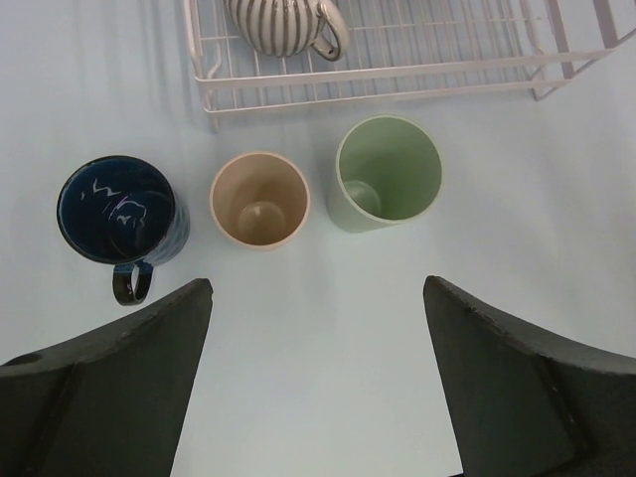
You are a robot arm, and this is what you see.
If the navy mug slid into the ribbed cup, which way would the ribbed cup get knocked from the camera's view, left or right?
right
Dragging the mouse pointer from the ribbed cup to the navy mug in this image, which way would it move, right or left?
left
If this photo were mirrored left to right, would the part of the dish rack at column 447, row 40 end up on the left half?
yes
